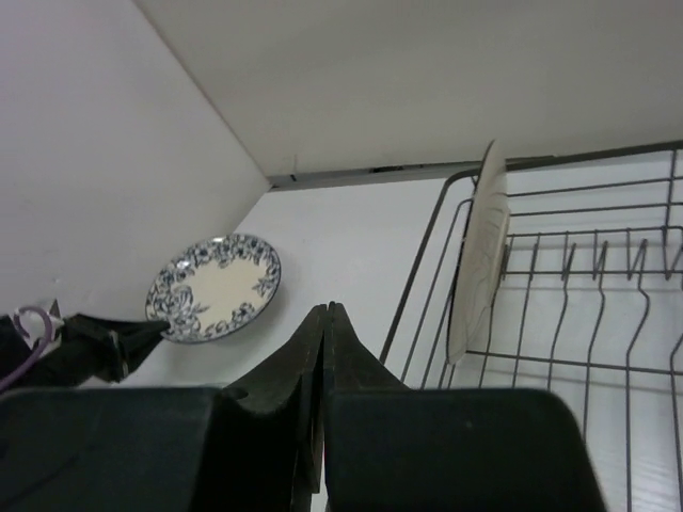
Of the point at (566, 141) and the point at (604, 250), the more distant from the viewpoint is the point at (566, 141).
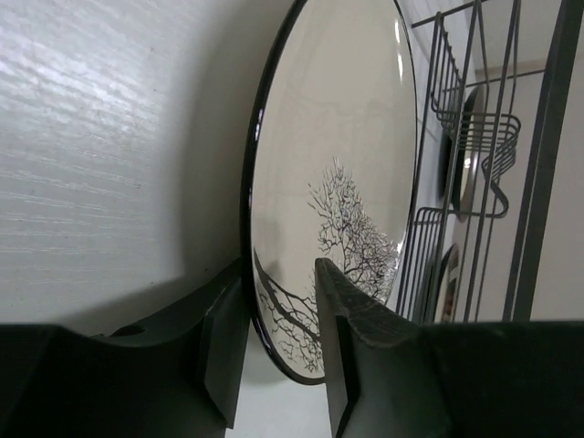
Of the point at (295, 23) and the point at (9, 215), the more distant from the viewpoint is the point at (295, 23).
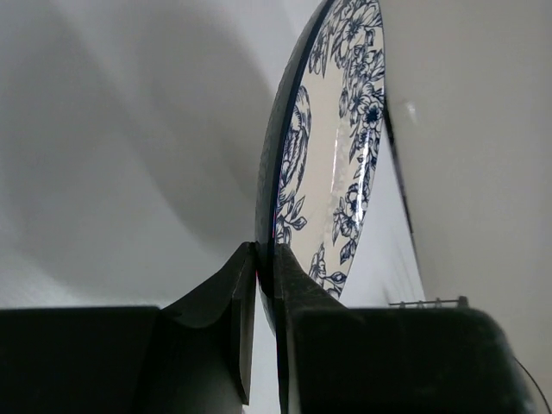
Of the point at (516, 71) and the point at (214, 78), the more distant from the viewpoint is the point at (516, 71).
